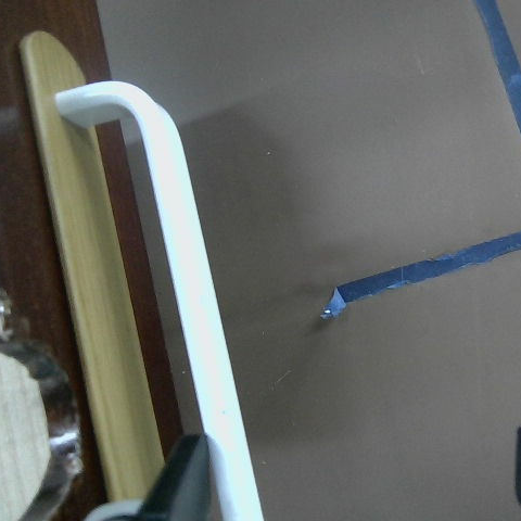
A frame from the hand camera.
* **the white bar handle sideways distance from gripper:** left by 0.081m
* **the white bar handle vertical alignment error from the gripper axis, hand camera:** up by 0.107m
